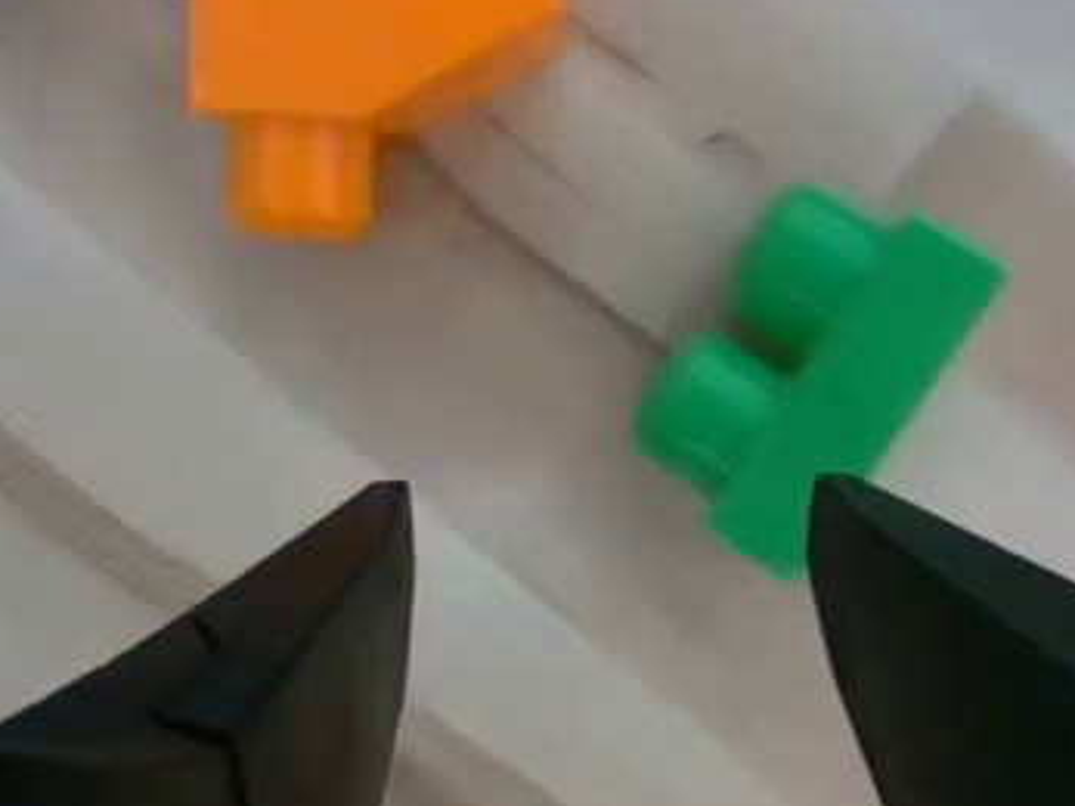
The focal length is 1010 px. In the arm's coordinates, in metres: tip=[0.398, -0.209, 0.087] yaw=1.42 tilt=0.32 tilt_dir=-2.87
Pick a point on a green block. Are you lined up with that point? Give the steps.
Green block: pixel (779, 410)
Where the gripper would land: (652, 437)
Gap right in the picture ≈ 0.021 m
Gap up in the picture ≈ 0.006 m
Picture right, in the arm's axes = (cos(yaw), sin(yaw)) = (cos(1.42), sin(1.42)) = (0.150, 0.989)
Picture up, in the arm's axes = (-sin(yaw), cos(yaw)) = (-0.989, 0.150)
Move = gap right × picture right + gap up × picture up = 0.021 × (0.150, 0.989) + 0.006 × (-0.989, 0.150) = (-0.003, 0.022) m
Goal = tip + move = (0.398, -0.209) + (-0.003, 0.022) = (0.395, -0.187) m
Length of the move = √((-0.003)² + 0.022²) = 0.022 m
Lined up (within 0.02 m)? 0.022 ≥ 0.02, so no
